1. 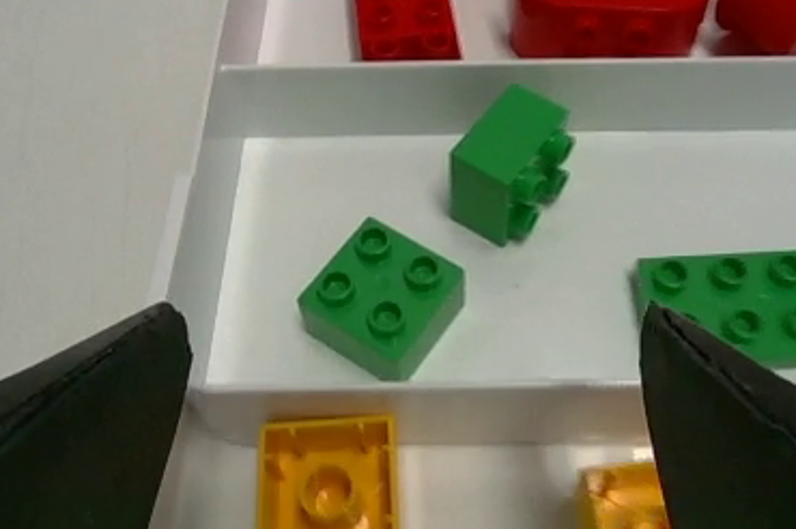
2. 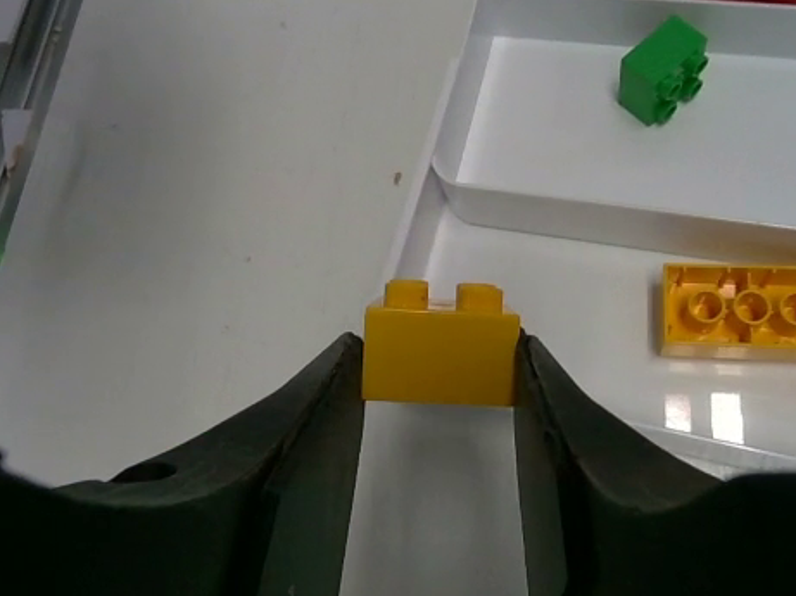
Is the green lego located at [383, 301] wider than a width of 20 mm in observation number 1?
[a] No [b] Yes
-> b
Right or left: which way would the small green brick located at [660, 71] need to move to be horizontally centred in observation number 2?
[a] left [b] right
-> a
